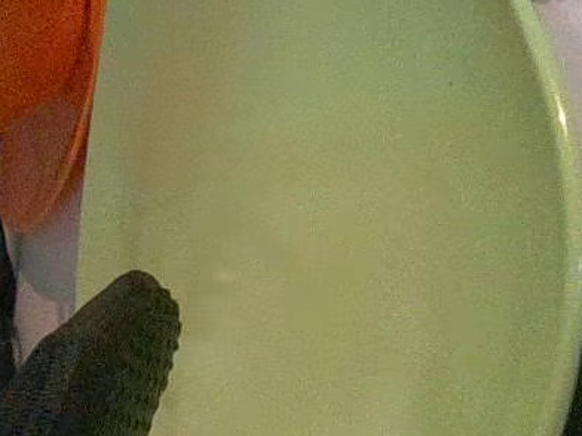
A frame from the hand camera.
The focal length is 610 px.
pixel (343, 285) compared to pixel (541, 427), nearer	pixel (541, 427)
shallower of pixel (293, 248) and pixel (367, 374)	pixel (367, 374)
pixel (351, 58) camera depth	5.1 inches
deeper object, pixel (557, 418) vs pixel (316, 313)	pixel (316, 313)
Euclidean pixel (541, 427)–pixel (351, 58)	3.3 inches
